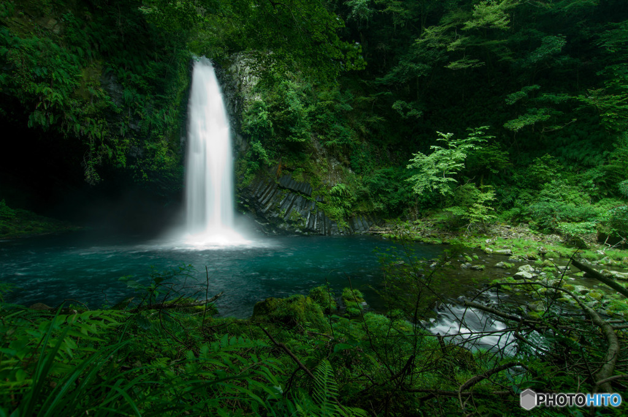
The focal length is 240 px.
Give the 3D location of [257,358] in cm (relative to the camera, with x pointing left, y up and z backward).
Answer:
(27, -71, -115)

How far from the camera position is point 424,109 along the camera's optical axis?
15523 mm

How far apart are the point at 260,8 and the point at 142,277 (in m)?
6.42

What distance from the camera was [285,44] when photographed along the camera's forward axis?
471cm

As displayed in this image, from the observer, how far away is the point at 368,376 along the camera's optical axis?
1.20 m

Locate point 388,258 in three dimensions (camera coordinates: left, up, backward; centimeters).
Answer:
(-74, -50, -242)

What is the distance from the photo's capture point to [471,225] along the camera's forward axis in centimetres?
1112

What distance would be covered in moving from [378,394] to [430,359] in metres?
0.46

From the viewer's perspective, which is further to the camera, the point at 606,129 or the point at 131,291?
the point at 606,129

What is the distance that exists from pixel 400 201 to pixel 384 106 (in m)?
7.11

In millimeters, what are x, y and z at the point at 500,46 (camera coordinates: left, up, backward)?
(-10951, 9530, -14242)

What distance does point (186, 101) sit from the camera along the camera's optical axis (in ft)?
37.9

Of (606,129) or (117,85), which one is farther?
(606,129)

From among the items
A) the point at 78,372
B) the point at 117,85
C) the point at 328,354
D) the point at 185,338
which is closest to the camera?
the point at 78,372

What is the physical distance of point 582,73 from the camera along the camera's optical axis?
13.0 meters

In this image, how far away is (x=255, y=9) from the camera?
451 cm

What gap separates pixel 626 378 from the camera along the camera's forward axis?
887mm

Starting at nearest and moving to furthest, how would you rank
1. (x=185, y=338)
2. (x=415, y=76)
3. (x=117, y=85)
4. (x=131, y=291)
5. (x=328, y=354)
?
(x=328, y=354), (x=185, y=338), (x=131, y=291), (x=117, y=85), (x=415, y=76)

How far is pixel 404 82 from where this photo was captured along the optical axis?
15805 millimetres

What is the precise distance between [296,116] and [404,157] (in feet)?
25.7

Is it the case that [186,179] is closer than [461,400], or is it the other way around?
[461,400]

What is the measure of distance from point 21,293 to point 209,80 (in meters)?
11.6

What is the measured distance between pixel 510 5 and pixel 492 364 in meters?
17.3
